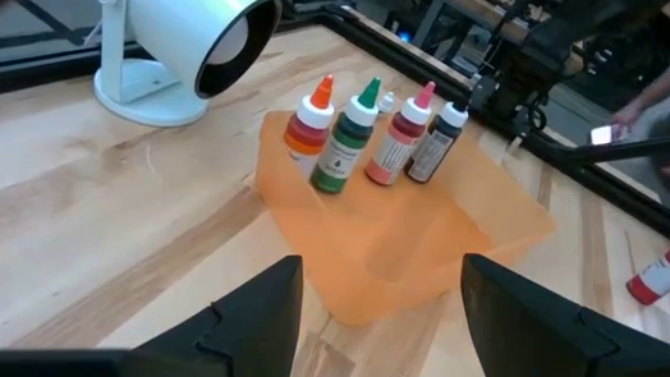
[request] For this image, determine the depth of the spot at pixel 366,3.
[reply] 327.4 centimeters
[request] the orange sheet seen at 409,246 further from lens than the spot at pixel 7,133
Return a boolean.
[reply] True
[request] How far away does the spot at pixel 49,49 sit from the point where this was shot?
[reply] 39.5 centimeters
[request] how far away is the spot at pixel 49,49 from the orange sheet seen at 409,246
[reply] 38.7 centimeters
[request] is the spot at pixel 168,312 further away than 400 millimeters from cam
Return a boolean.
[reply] False
